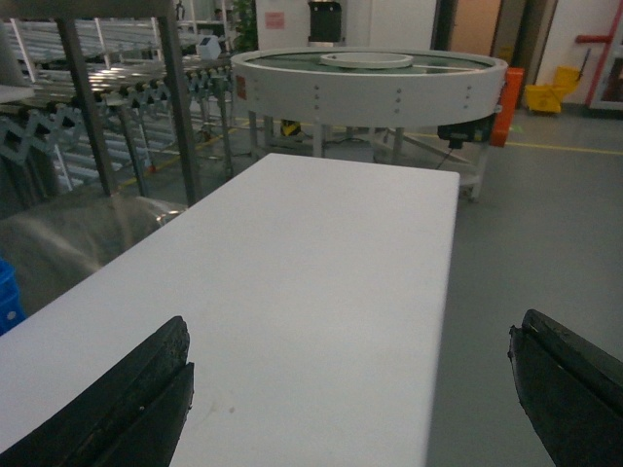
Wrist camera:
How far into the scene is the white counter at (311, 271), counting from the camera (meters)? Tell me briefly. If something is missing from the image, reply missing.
Roughly 0.583 m.
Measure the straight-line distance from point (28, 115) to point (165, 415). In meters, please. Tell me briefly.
~1.682 m
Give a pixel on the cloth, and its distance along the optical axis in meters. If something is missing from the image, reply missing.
missing
